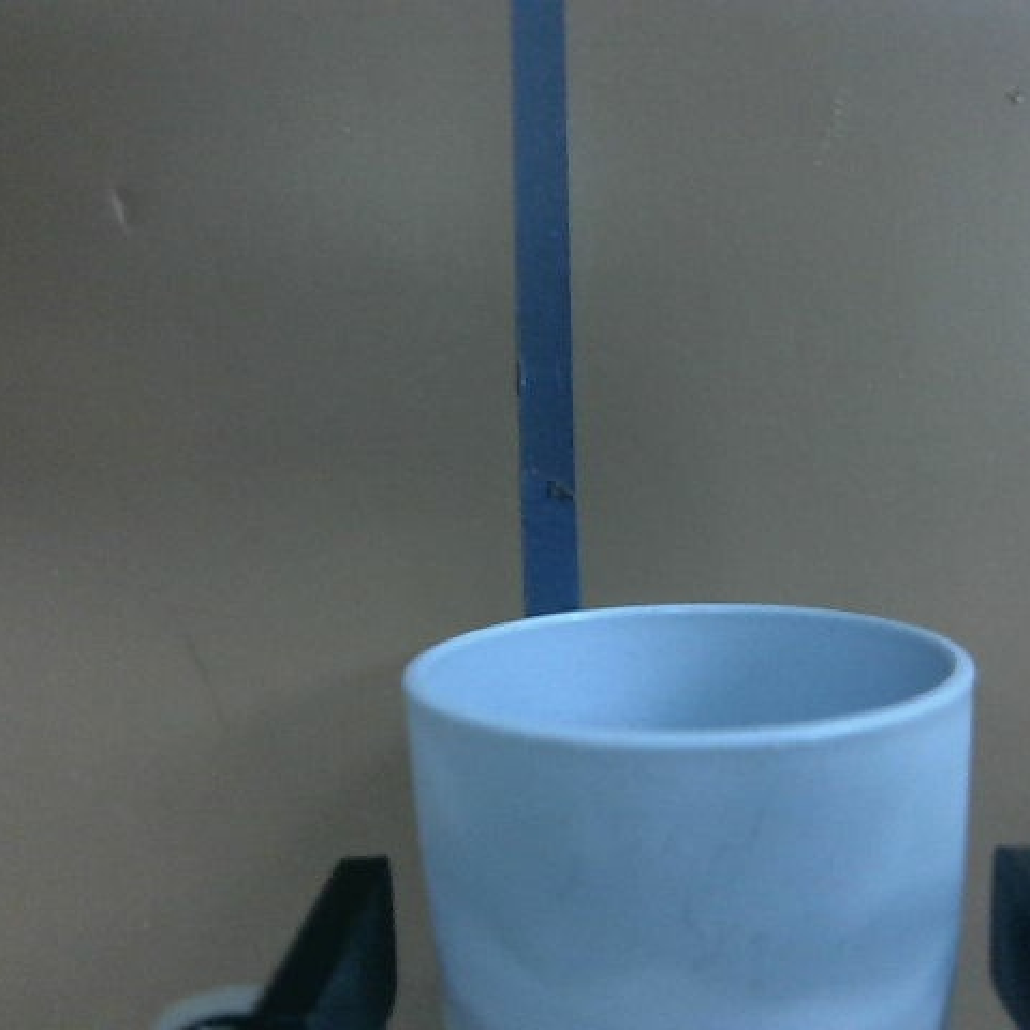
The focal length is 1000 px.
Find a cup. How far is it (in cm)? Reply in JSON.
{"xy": [689, 810], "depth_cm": 10.6}
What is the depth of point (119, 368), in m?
0.173
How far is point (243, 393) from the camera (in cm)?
17.5
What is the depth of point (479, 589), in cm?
18.0
